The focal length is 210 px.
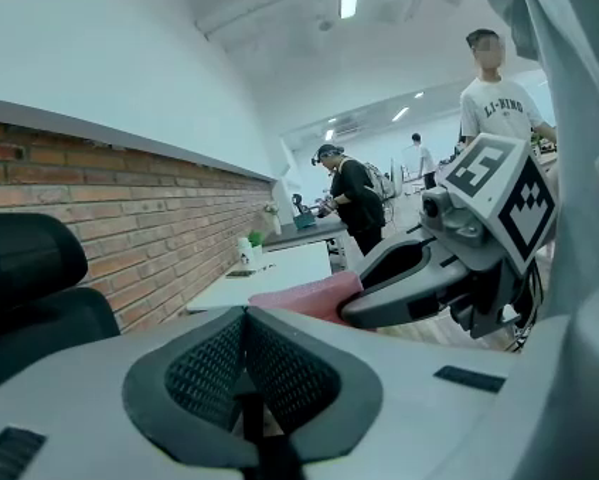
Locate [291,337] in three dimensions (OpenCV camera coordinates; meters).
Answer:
(-0.002, 0.040, 0.086)

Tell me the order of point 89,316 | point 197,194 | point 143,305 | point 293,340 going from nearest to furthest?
point 293,340
point 89,316
point 143,305
point 197,194

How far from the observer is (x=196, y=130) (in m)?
0.964

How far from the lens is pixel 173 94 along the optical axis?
0.775m

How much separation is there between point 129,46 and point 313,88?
2712 millimetres

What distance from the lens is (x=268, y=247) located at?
2108mm

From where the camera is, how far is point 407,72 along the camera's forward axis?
2.354m

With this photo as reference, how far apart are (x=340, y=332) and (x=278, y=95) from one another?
133.14 inches

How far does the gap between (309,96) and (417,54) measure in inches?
65.69

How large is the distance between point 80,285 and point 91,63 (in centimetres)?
70.1

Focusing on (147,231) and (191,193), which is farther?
(191,193)

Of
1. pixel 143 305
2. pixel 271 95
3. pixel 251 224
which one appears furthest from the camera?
pixel 271 95

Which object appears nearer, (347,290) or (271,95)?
(347,290)

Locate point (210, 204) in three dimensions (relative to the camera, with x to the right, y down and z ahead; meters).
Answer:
(-0.574, -0.224, 1.285)

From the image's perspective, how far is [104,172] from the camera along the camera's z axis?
517mm

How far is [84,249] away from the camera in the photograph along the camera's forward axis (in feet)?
1.430

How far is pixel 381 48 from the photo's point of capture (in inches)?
89.00

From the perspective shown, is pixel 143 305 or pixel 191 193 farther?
pixel 191 193

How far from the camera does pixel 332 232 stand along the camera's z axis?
2.114m

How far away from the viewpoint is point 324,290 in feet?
0.602

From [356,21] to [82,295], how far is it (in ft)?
12.819

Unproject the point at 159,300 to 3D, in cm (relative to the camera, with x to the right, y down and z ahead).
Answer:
(-53.8, 26.3, 72.6)
